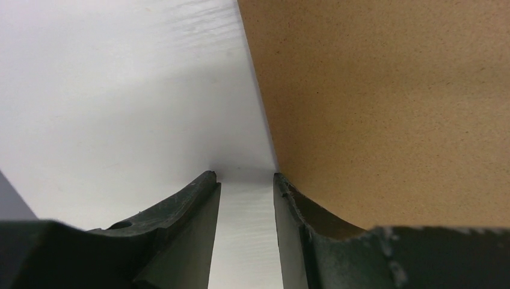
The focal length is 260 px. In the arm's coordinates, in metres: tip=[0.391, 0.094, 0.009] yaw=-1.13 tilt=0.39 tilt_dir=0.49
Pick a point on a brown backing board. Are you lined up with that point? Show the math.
Brown backing board: pixel (383, 71)
Going straight down, the gripper lands at: (244, 177)
Offset right in the image ≈ 0.062 m
Offset up in the image ≈ 0.061 m
Image right, in the arm's axes = (cos(yaw), sin(yaw)) = (cos(-1.13), sin(-1.13)) = (0.427, -0.904)
Image up, in the arm's axes = (-sin(yaw), cos(yaw)) = (0.904, 0.427)
Move = offset right × image right + offset up × image up = 0.062 × (0.427, -0.904) + 0.061 × (0.904, 0.427) = (0.082, -0.030) m
New position = tip + move = (0.391, 0.094) + (0.082, -0.030) = (0.473, 0.064) m
Length of the move = √(0.082² + (-0.030)²) = 0.087 m
Lined up (within 0.02 m)? 0.087 ≥ 0.02, so no
